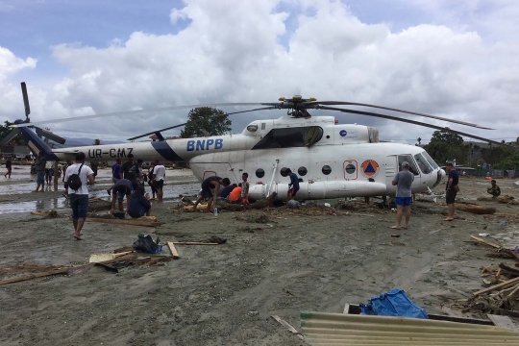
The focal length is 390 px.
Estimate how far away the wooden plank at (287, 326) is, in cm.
381.2
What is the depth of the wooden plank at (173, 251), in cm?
659.0
